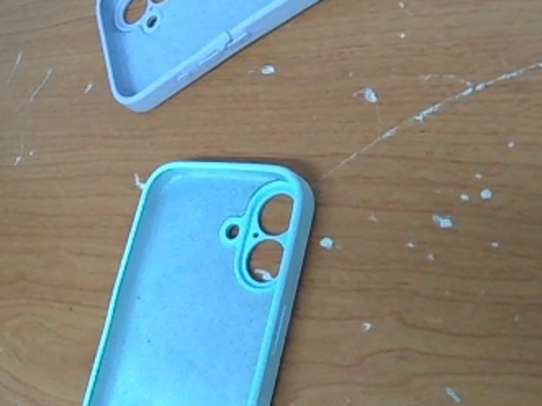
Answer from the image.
How far back from the lens is point (256, 25)?

approx. 261 millimeters

From this vantage point, how far off is point (531, 138)?

approx. 200 millimeters

what is distance of point (493, 195) to the camera

approx. 200 millimeters

